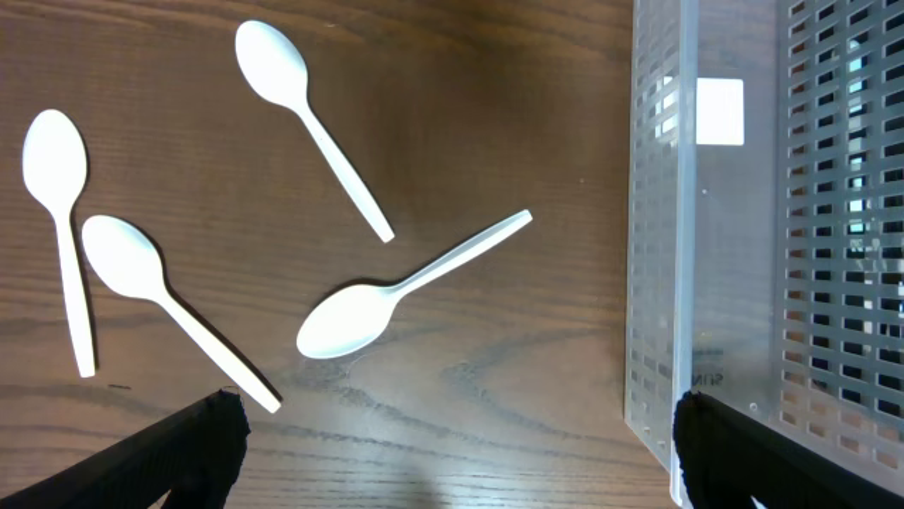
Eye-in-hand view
Q: Would cropping away the right half of this picture keep the part of the white container at 767,235 in view?
A: no
Q: Which way, left or right, should the robot turn its wrist to bring the white container at 767,235 to the middle of the picture?
A: right
